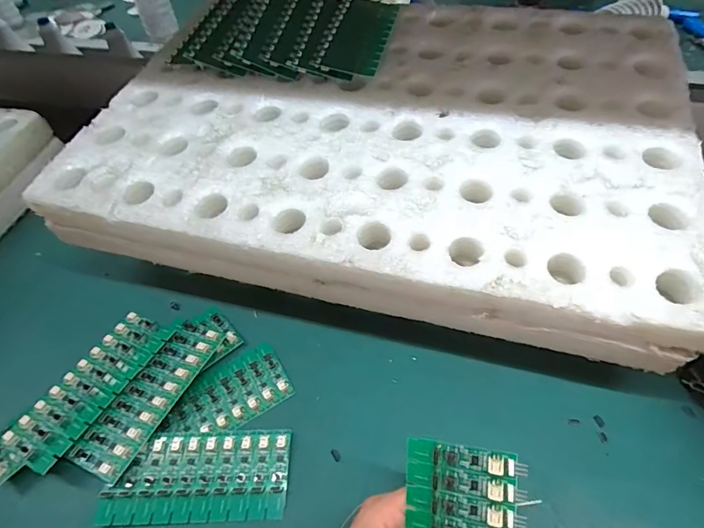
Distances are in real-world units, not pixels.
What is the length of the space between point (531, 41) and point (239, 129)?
31.7 cm

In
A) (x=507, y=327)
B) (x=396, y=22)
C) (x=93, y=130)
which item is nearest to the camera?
(x=507, y=327)

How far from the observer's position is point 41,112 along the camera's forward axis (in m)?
0.591

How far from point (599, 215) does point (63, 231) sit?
46.3cm

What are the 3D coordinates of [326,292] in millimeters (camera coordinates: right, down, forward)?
(-21, 24, 353)

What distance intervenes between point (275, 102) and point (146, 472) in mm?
349

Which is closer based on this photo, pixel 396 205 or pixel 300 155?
pixel 396 205

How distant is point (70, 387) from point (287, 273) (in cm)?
21.7

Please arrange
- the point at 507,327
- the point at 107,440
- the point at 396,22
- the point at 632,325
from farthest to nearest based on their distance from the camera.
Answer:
1. the point at 396,22
2. the point at 107,440
3. the point at 507,327
4. the point at 632,325

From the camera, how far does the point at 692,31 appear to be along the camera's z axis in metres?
0.718

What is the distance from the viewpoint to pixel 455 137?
0.365m

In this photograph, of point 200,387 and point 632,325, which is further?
point 200,387

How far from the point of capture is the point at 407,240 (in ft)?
1.019

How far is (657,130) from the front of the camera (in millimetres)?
339

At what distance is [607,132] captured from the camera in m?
0.345

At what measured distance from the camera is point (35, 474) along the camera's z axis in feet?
1.119

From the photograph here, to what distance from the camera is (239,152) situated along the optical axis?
38.7cm

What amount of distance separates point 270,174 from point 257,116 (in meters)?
0.087

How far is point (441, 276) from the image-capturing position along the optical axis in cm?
29.2

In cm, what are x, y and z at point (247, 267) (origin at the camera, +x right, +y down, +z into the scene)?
(-8.9, 0.3, 35.6)

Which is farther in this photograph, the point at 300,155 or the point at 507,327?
the point at 300,155

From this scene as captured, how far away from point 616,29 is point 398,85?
23.9 centimetres

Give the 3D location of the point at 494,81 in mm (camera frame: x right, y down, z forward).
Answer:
(141, -181, 401)
